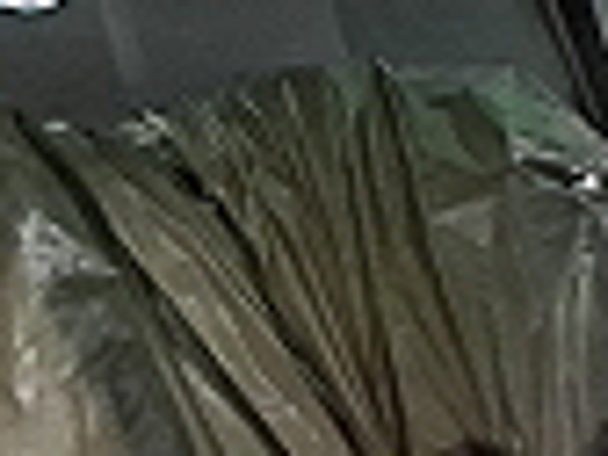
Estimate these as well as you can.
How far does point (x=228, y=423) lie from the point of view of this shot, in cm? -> approximately 11.8cm
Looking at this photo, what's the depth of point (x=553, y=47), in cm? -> approximately 49.2cm
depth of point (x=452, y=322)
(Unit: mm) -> approximately 132mm
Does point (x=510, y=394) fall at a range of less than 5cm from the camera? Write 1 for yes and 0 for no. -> 0
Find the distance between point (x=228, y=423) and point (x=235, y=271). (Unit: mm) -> approximately 34mm
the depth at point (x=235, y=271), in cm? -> approximately 14.0cm
